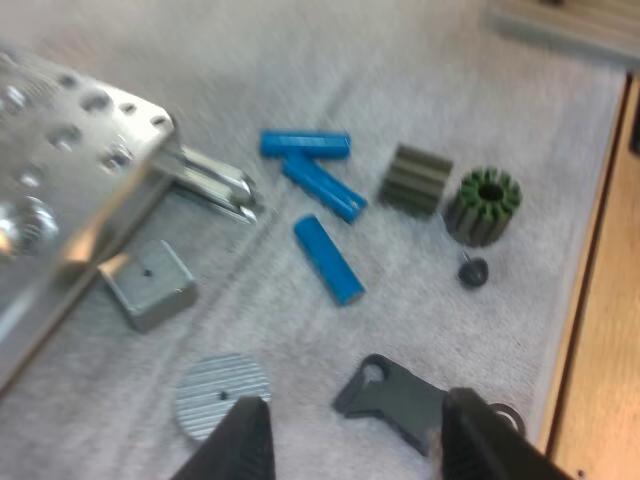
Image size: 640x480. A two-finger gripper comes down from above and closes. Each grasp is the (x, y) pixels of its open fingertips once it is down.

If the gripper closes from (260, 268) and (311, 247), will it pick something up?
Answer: No

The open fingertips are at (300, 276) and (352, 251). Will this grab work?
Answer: Yes

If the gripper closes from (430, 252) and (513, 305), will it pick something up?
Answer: Yes

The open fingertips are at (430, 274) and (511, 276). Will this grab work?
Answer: Yes

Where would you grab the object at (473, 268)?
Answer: [[436, 262], [507, 293]]

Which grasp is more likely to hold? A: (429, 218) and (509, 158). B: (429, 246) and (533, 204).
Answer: B

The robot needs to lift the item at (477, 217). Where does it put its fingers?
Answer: [[461, 168], [498, 272]]

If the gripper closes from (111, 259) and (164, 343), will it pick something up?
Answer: No

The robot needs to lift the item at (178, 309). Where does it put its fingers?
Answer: [[107, 336], [190, 248]]

